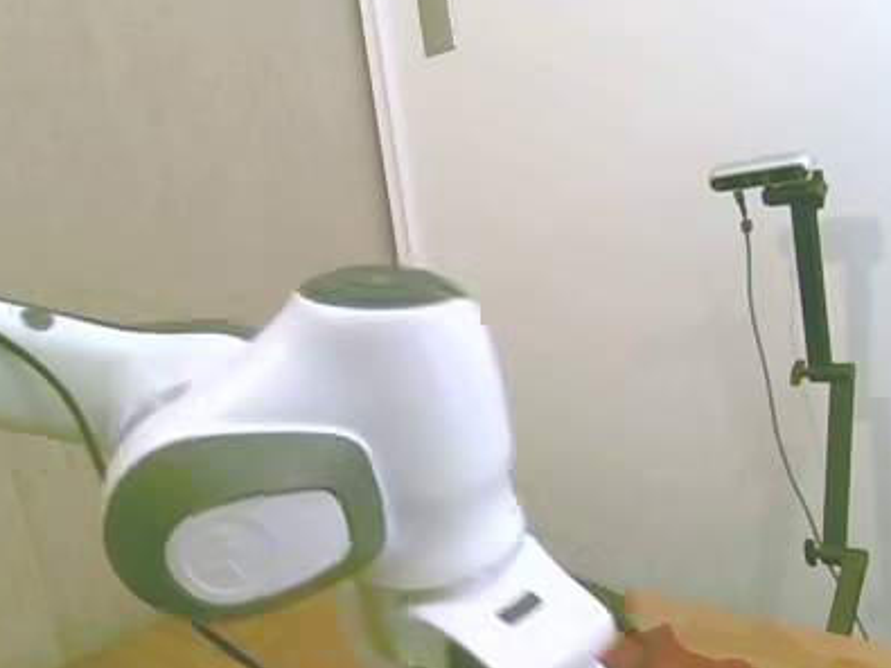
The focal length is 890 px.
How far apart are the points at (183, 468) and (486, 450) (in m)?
0.128
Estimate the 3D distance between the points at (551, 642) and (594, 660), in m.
0.033
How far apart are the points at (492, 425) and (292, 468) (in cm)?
9.5
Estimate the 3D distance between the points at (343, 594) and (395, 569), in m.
0.125
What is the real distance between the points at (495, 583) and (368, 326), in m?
0.135
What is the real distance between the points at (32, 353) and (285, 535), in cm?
16.6
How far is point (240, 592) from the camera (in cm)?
35.9
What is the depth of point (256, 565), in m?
0.358
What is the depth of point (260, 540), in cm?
35.4
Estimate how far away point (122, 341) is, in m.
0.441
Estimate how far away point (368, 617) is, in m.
0.433
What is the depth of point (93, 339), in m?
0.434
